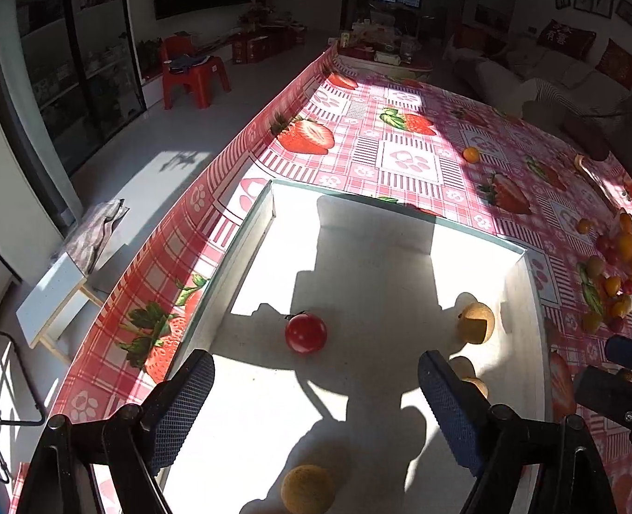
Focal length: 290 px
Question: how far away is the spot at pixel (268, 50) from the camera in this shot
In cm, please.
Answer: 256.4

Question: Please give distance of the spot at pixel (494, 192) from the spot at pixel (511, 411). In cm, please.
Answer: 29.5

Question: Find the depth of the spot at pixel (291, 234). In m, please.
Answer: 0.212

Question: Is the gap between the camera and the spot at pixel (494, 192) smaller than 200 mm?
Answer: no

